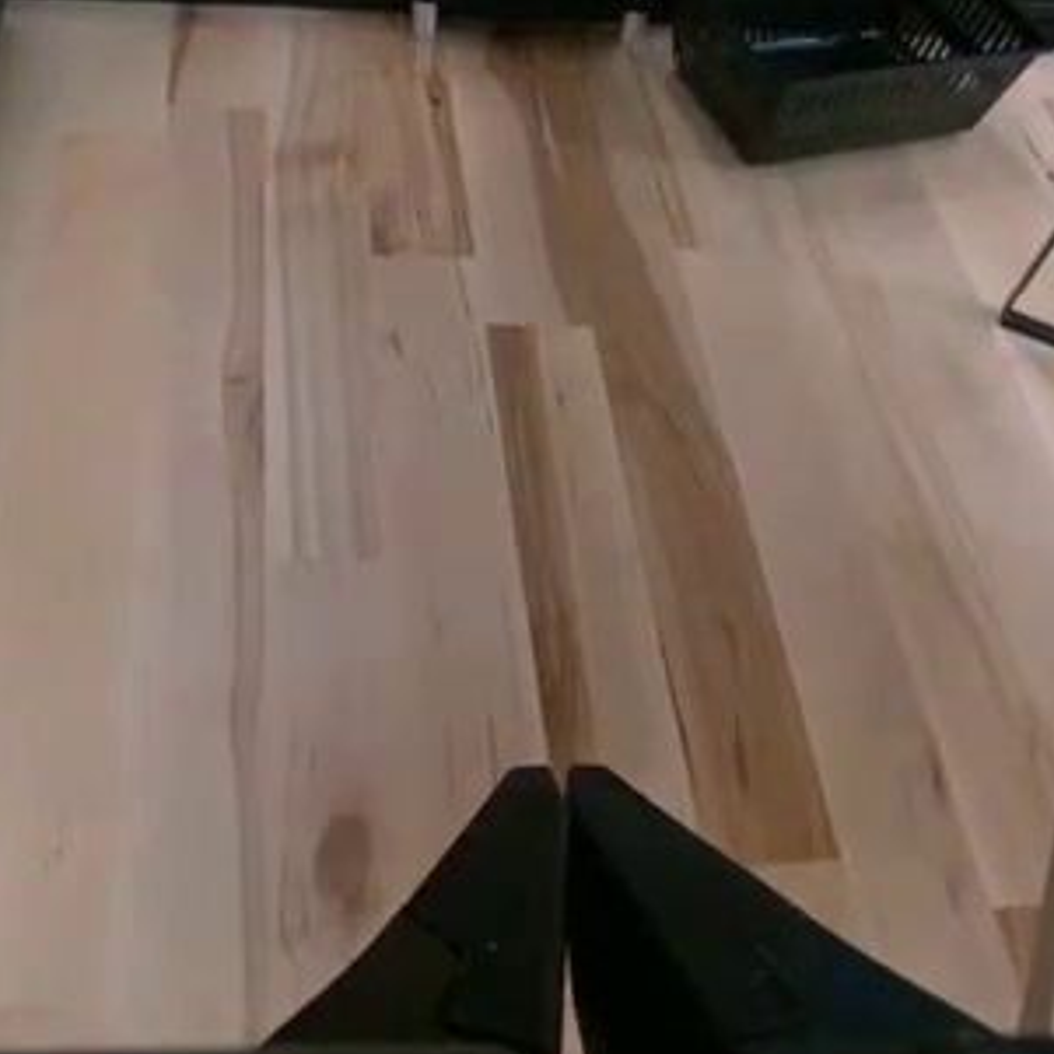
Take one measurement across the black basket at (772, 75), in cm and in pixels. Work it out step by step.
True span ≈ 16.0 cm
Edge pixels: (681, 73), (1020, 73)
Span in the image = 1020 − 681 = 339 px
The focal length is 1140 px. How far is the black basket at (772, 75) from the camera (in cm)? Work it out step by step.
Distance from the camera = focal length × true span ÷ span in the image = 1140 × 16.0 ÷ 339 = 53.8 cm
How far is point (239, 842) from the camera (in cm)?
34.0
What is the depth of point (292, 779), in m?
0.35
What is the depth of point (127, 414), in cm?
42.3
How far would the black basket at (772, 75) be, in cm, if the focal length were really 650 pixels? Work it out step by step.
Distance from the camera = focal length × true span ÷ span in the image = 650 × 16.0 ÷ 339 = 30.7 cm
